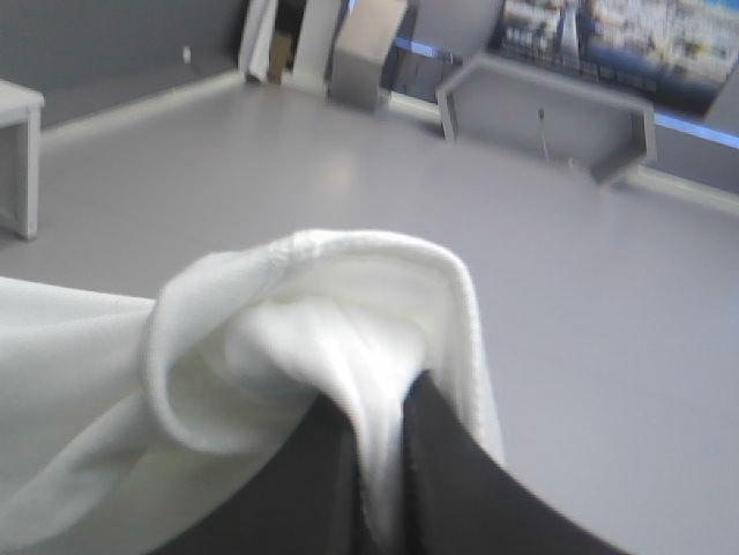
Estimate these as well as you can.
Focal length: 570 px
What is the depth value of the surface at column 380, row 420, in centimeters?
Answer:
9.8 centimeters
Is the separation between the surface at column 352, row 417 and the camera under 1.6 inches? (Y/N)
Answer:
N
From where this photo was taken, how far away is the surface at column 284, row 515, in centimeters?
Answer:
6.7 centimeters
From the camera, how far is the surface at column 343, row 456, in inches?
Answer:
3.2 inches
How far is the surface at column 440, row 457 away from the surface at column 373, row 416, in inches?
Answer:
0.8 inches
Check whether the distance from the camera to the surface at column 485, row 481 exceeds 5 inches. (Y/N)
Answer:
N
